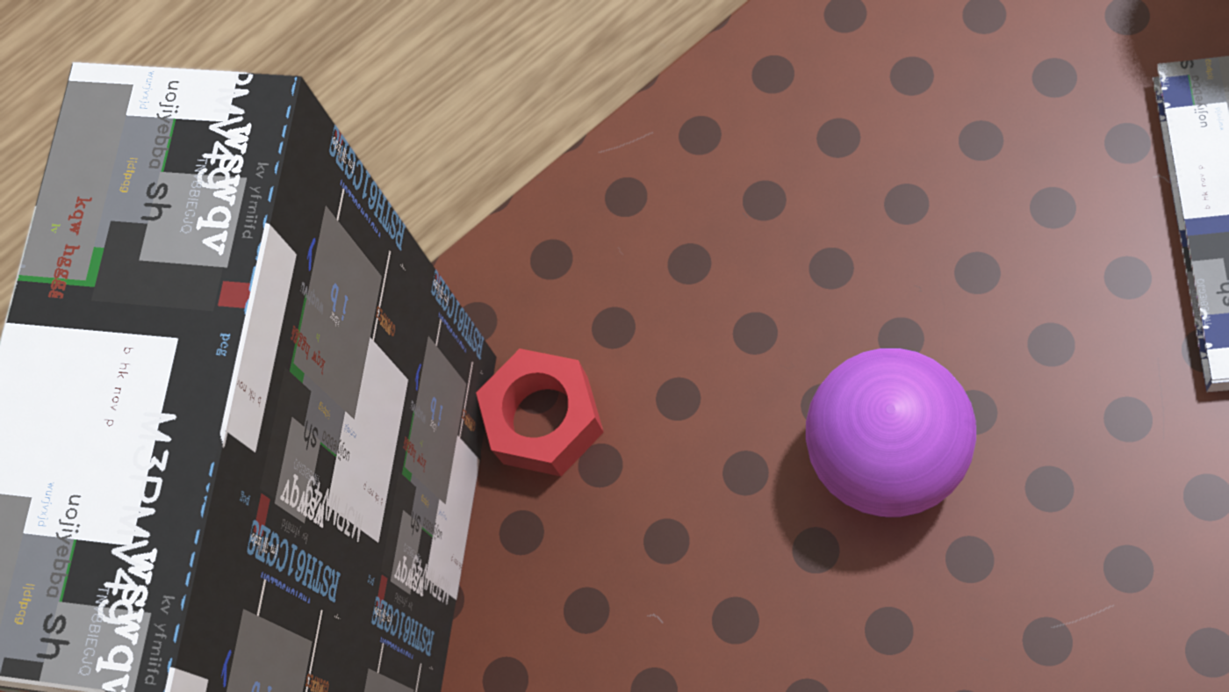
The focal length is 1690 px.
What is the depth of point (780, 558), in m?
0.589
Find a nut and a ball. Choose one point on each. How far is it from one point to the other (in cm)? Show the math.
Nut: at (521, 385), depth: about 61.0 cm
Ball: at (890, 432), depth: about 54.0 cm
Difference in the image plane: about 12.3 cm
Depth difference = 61.0 - 54.0 = 7.0 cm
Total distance = sqrt(difference in the image plane^2 + depth difference^2) = sqrt(12.3^2 + 7.0^2) = 14.2 cm
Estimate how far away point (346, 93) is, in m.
1.727
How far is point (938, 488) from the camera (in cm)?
55.0
